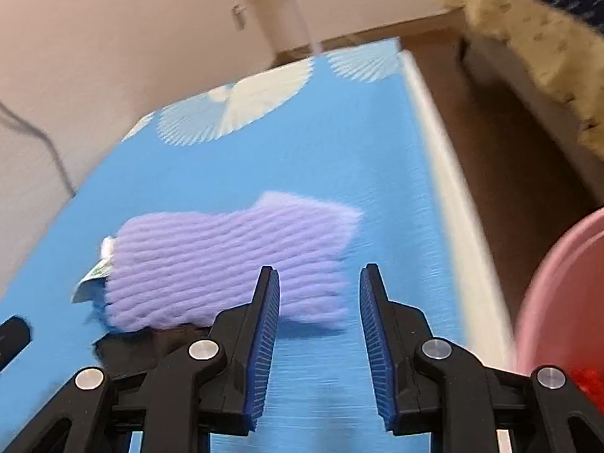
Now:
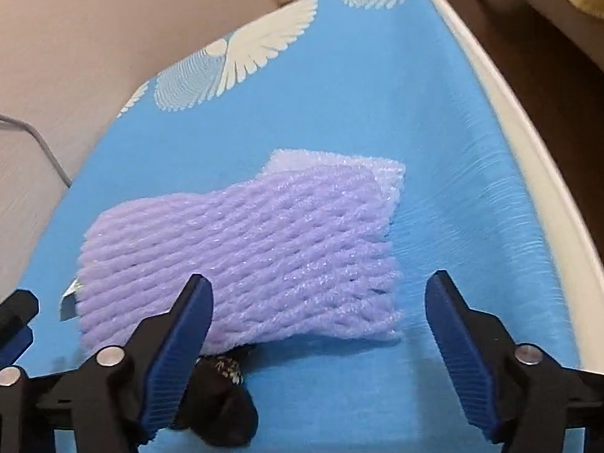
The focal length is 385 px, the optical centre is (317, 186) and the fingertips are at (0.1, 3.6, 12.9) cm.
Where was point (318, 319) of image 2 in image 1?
[287, 307]
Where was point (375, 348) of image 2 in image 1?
[326, 334]
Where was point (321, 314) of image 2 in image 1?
[290, 304]
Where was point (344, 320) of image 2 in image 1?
[305, 309]
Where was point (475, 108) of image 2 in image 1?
[418, 175]
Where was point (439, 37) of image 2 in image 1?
[403, 114]
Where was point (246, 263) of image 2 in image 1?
[241, 265]
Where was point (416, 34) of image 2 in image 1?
[387, 108]
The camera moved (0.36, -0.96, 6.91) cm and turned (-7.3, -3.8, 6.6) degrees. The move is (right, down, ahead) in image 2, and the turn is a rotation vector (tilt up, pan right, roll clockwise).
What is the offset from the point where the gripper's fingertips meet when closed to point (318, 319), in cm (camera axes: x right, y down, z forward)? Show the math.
In image 1: (287, 307)
Lens distortion: small
Corrected for the turn = (287, 307) rotated by (7.3, 3.8, -6.6) degrees = (324, 256)
Shift in y = 256 - 319 = -63 px
Pixels from centre = 256 - 186 = 70 px
Depth = (focal length * move down - pixels from centre * move ahead) / shift = (385 * (-0.96) - 70 * 6.91) / (-63) = (-369.6 - 483.7) / (-63) = -853.3 / (-63) = 13.5 cm
Right of the camera ≈ 0.0 cm
Down from the camera ≈ 4.9 cm
From the fingertips = (right, down, depth) - fingertips = (0.0, 4.9, 13.5) - (0.1, 3.6, 12.9) = (-0.1, 1.3, 0.6) cm
Between the fingers? maybe
